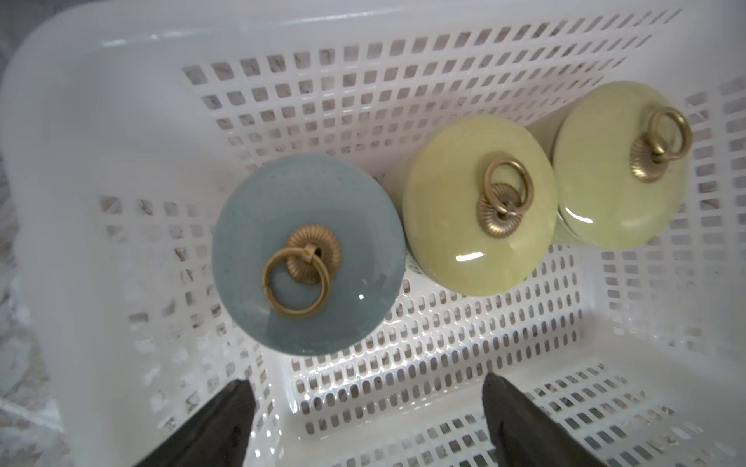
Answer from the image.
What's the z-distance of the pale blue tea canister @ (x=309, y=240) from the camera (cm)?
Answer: 9.6cm.
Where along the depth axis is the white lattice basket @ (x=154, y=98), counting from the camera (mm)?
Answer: 98mm.
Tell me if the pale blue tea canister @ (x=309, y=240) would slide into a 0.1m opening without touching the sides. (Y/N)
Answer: Y.
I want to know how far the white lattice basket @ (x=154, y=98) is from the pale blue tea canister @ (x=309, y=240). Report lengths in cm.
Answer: 7.8cm.
